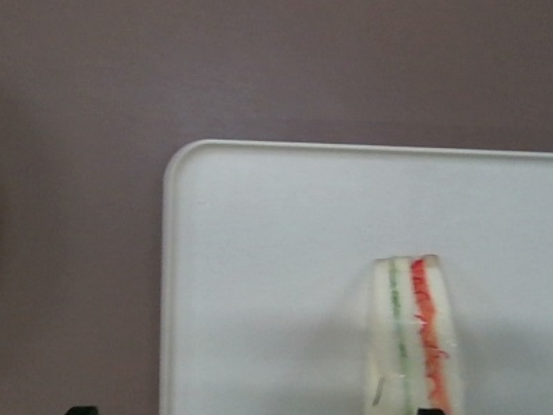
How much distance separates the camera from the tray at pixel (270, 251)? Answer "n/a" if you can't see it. 16.1 inches
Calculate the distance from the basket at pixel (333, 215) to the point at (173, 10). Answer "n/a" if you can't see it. n/a
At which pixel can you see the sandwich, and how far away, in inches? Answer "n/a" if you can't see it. (409, 347), 15.0 inches
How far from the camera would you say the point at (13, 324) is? 16.9 inches
